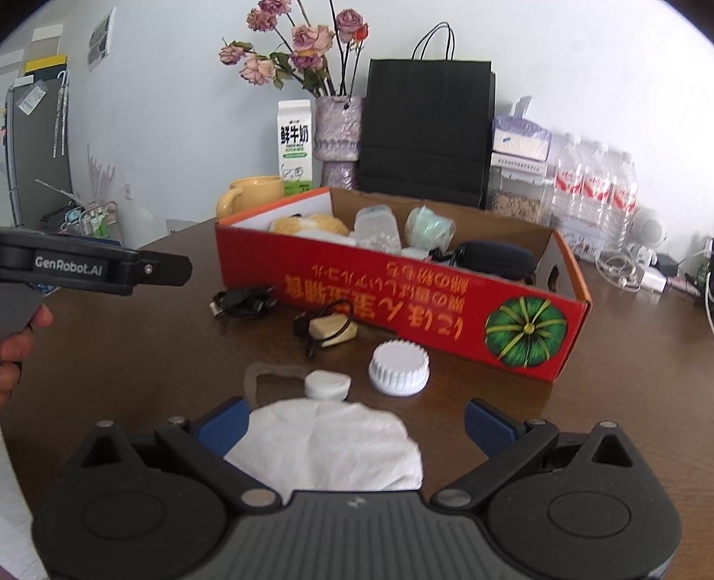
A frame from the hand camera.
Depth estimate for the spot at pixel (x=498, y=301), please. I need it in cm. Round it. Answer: I'd estimate 21 centimetres.
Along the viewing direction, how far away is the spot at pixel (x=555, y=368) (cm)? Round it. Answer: The camera is 21 centimetres from the spot at pixel (x=555, y=368).
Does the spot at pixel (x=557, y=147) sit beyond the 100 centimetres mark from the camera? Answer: no
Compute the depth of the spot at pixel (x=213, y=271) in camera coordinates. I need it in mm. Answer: It's about 372 millimetres away.
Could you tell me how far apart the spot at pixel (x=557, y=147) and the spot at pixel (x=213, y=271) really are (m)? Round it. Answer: Looks like 0.66 metres.
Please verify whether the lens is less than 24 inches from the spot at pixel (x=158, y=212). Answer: no
